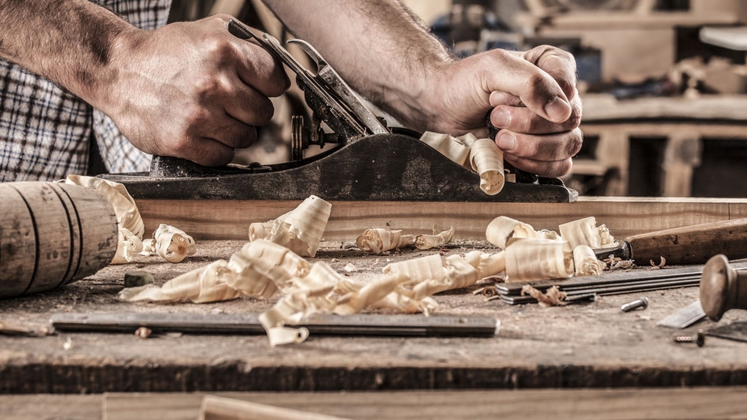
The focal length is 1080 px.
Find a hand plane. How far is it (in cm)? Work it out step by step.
Position in the image: (337, 165)
Endpoints: (102, 176), (577, 195)
Size in the image = √((577 − 102)² + (195 − 176)²) = 475 px
True size ≈ 35.0 cm
Distance from the camera = focal length × true size / size in the image = 1080 × 35.0 / 475 = 79.6 cm
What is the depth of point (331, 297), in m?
0.576
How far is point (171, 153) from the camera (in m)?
0.802
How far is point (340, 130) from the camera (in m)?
0.828
